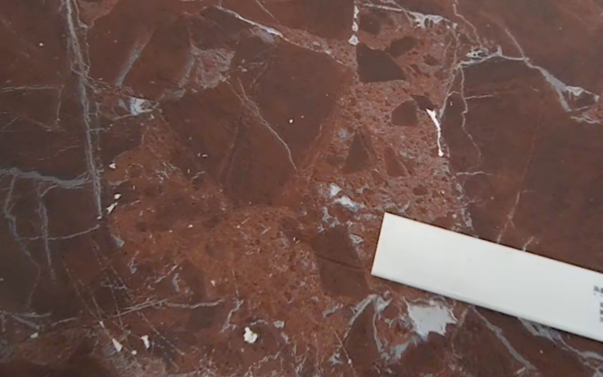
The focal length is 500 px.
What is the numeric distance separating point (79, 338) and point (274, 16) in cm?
18.2

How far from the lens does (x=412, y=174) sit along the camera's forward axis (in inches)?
9.88

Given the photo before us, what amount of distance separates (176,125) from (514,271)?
17.7cm

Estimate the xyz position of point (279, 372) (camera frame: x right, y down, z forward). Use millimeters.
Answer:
(-8, 70, 216)

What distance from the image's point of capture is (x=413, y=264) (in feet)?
0.75

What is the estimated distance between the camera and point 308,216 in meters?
0.24

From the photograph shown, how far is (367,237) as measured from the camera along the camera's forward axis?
0.780 ft

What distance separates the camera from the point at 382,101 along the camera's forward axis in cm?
26.8

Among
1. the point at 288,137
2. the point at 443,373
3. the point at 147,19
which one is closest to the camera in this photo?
the point at 443,373

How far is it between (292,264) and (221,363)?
0.157 feet

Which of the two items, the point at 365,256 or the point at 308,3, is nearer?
the point at 365,256

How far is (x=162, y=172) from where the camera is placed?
25.2cm

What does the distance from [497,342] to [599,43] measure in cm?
18.6

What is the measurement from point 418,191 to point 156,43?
161 mm

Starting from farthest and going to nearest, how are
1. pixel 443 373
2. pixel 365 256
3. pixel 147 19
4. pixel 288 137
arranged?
pixel 147 19, pixel 288 137, pixel 365 256, pixel 443 373

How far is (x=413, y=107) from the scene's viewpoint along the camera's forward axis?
26.7 cm

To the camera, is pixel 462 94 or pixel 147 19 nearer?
pixel 462 94

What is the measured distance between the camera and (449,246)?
0.23 m

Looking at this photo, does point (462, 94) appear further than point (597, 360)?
Yes

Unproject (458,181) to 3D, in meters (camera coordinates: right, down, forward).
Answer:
(0.080, -0.003, 0.249)

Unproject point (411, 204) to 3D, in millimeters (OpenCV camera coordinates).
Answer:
(55, 7, 244)

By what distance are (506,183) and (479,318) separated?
6.7cm

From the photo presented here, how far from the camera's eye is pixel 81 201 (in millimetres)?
246
